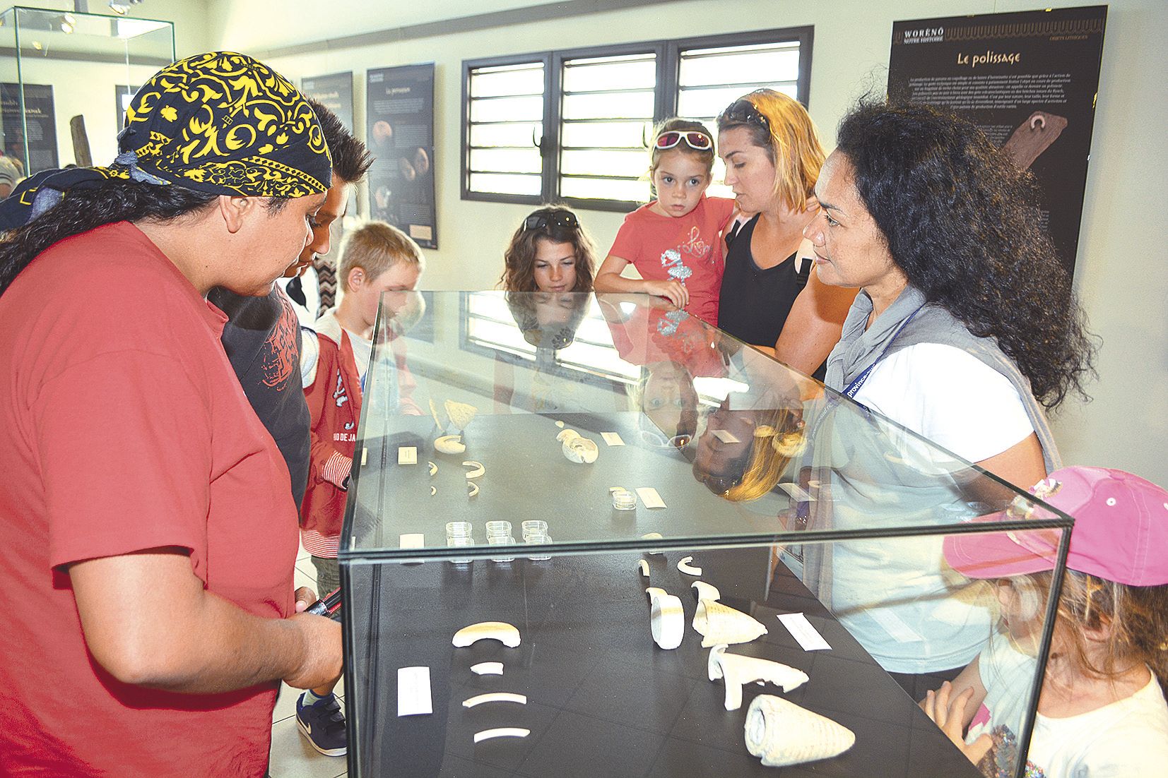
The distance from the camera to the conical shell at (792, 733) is 103.9 centimetres.
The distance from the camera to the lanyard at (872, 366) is 128.2 centimetres.
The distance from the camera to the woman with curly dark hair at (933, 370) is 118.7 centimetres.
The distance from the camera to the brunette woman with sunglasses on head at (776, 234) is 215.0 centimetres.
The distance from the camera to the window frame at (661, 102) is 376.3 centimetres.
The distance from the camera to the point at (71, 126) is 394.4 centimetres.
